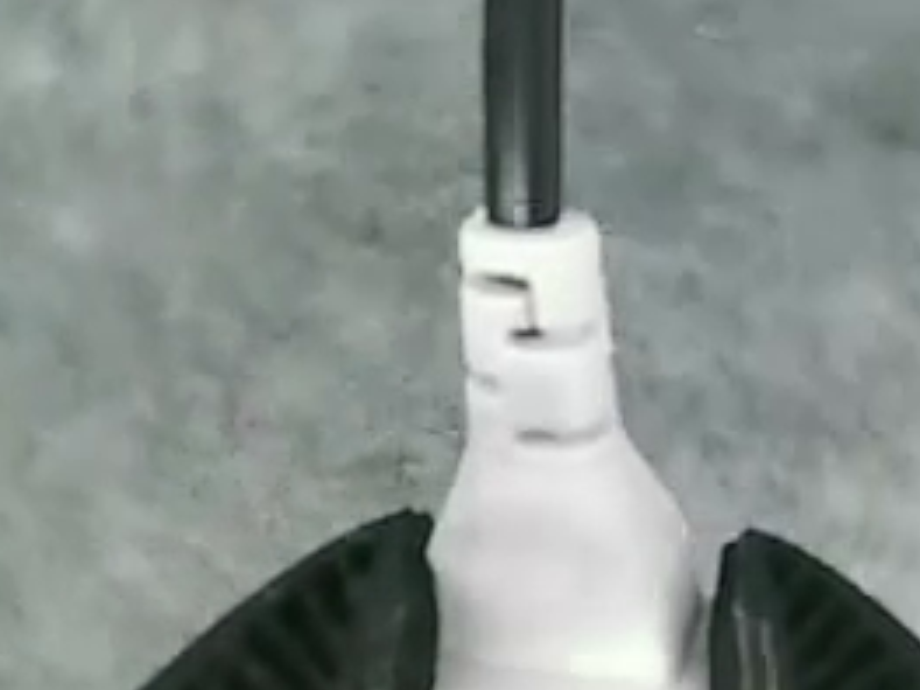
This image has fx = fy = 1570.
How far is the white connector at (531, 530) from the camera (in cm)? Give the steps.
Actual size ≈ 1.9 cm
Endpoints: (434, 533), (686, 527)
Size in pixels = sqrt((686 - 434)^2 + (533 - 527)^2) = 252 px
Depth = focal length * actual size / size in pixels = 1570 * 1.9 / 252 = 11.8 cm
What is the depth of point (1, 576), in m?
0.20
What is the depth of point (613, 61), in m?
0.16
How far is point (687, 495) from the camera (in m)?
0.18
